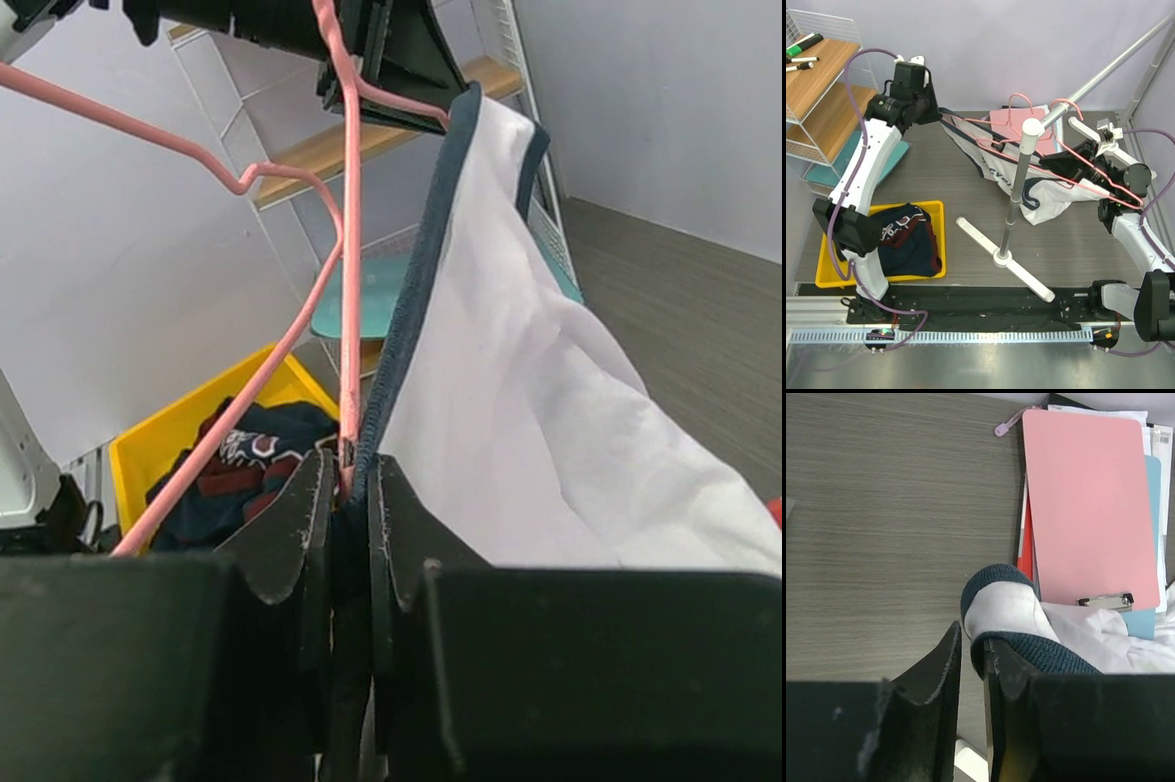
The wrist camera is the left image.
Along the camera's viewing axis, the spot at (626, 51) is 71 cm out.
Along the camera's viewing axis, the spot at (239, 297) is 88 cm out.
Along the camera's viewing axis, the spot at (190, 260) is 84 cm out.
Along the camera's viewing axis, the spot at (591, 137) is 85 cm out.
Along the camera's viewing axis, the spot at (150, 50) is 72 cm out.
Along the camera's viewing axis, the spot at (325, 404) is 65 cm out.
